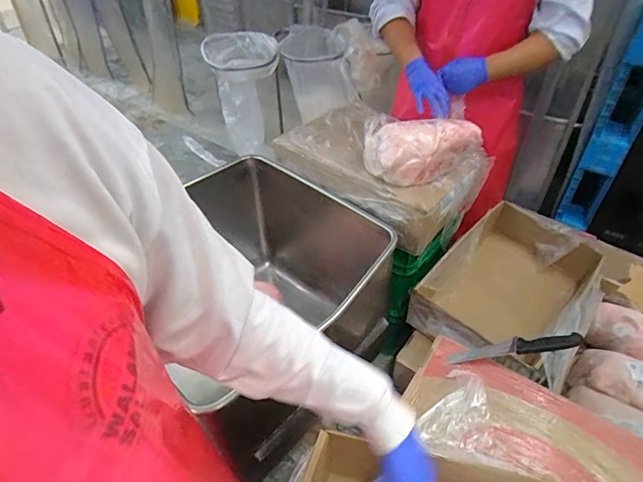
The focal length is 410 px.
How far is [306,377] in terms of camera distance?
463mm

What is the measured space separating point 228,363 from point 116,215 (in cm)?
26.0

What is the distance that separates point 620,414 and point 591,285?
1.412 ft

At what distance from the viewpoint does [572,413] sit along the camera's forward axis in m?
0.803

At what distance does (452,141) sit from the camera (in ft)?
3.697

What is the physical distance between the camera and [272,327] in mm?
445

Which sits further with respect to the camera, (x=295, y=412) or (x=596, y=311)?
(x=596, y=311)

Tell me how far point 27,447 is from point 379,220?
103.6cm

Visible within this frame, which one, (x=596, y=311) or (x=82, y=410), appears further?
(x=596, y=311)

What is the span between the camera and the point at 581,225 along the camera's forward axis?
194.0cm

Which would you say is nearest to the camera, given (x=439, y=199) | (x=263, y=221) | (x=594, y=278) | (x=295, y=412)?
(x=295, y=412)

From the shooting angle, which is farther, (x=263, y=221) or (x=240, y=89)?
(x=240, y=89)

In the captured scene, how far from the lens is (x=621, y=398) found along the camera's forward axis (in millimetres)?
1028

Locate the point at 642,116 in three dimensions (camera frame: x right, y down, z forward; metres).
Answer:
(1.317, -0.511, 1.583)

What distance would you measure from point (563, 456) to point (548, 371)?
0.305 meters

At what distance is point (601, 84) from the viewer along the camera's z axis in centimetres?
158.1

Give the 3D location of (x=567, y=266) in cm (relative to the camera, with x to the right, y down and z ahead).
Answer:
(91.0, 9.4, 145.0)

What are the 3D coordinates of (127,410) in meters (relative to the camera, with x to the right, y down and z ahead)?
(-0.099, 0.087, 0.223)

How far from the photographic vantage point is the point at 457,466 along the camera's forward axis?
0.616 metres

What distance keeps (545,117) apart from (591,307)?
0.913 m

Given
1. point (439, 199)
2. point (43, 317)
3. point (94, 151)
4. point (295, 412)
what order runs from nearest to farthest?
point (43, 317) < point (94, 151) < point (295, 412) < point (439, 199)

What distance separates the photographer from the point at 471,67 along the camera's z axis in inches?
42.19

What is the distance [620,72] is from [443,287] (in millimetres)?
1094
